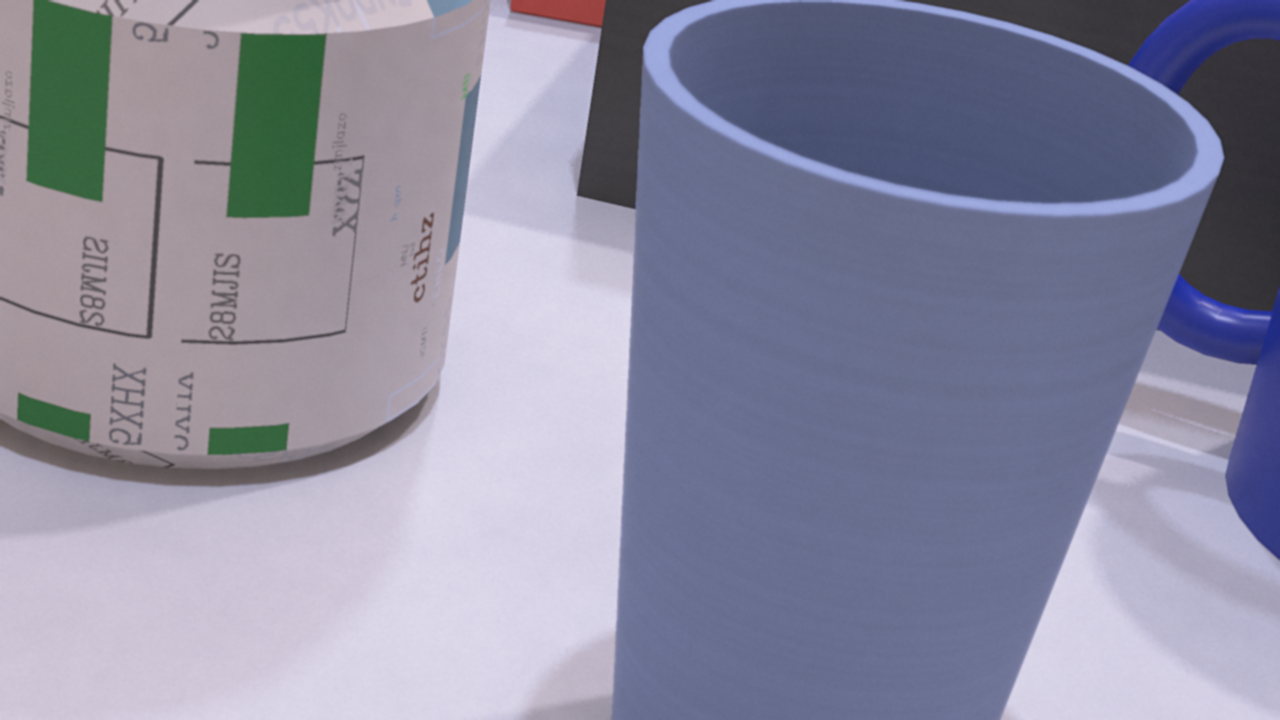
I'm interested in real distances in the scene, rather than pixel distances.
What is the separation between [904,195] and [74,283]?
15.4cm

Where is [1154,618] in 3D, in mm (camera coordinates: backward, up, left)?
(-387, -41, -82)

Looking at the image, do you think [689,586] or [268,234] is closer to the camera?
[689,586]

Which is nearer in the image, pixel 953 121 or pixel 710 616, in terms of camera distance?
pixel 710 616

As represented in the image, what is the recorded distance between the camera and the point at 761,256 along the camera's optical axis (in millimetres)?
270

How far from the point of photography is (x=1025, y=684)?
14.33 inches

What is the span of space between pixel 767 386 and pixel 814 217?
23 millimetres

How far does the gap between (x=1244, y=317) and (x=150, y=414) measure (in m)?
0.191

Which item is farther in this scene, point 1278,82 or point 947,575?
point 1278,82

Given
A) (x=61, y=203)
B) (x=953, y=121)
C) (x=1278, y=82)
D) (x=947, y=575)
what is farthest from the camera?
(x=1278, y=82)

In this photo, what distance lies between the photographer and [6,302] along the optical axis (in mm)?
370

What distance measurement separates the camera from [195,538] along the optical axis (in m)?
0.366

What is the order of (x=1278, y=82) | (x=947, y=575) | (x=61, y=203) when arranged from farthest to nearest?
(x=1278, y=82), (x=61, y=203), (x=947, y=575)

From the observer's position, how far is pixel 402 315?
386mm

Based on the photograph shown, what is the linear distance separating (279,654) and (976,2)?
0.205 m

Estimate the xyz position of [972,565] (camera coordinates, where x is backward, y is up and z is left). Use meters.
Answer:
(-0.287, -0.024, -0.039)

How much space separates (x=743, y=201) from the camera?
0.881 feet

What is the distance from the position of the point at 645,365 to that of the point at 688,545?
0.074 ft

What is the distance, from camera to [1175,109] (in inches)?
11.73

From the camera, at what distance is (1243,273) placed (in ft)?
1.573

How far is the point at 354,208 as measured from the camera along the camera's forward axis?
368 mm

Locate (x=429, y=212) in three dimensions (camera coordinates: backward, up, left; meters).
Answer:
(-0.383, 0.023, 0.033)

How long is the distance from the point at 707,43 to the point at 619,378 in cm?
13.6
